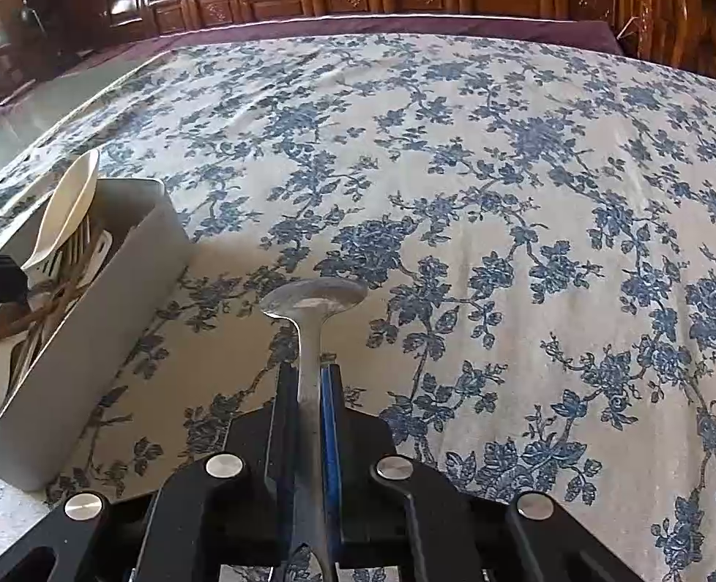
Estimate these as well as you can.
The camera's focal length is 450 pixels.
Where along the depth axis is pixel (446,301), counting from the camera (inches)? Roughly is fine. 10in
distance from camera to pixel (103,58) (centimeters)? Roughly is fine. 133cm
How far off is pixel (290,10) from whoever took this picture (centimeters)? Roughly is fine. 120cm
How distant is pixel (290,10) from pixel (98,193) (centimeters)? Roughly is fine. 121cm
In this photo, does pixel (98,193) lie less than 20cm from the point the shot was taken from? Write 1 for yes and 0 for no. 0
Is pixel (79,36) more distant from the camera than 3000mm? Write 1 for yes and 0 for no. 0
